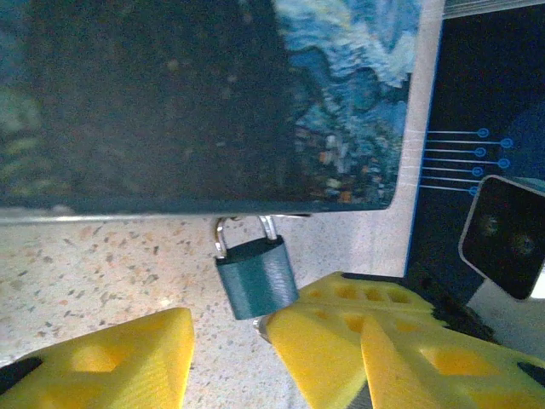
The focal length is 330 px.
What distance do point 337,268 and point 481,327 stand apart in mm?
183

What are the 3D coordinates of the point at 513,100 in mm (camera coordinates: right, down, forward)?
(437, -186, 593)

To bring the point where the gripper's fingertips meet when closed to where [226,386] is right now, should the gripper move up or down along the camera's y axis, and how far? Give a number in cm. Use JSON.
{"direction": "down", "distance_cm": 7.1}

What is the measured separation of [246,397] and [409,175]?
435 millimetres

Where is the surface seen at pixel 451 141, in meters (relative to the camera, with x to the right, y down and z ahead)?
(0.350, -0.121, 0.642)

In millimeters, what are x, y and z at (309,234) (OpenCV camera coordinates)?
(29, 24, 255)

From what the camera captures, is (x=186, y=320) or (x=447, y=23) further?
(x=447, y=23)

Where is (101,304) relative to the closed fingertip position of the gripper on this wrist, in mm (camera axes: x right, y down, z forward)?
(-63, 2, 27)

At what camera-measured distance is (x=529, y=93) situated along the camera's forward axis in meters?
0.582

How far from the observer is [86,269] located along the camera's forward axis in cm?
11.4

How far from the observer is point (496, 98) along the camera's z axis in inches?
23.92

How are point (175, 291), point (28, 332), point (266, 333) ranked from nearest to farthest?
1. point (28, 332)
2. point (266, 333)
3. point (175, 291)

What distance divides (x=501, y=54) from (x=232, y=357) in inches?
28.10

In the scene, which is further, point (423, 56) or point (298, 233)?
point (423, 56)

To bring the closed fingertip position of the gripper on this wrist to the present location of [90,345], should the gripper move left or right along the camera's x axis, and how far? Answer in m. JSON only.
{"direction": "left", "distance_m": 0.040}

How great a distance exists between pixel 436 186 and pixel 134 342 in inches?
26.79

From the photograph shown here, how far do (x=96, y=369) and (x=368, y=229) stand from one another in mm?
346

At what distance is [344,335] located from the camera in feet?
0.368

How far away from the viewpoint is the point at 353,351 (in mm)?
108

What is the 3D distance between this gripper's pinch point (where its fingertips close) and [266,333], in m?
0.038

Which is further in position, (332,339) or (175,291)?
(175,291)

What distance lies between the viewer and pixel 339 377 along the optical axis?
109mm

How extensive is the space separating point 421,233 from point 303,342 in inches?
24.00

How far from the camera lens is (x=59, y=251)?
10.5cm

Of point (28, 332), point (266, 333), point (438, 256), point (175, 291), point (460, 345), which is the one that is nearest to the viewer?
point (460, 345)

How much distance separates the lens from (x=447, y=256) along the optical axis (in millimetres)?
627

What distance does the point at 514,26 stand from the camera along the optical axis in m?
0.601
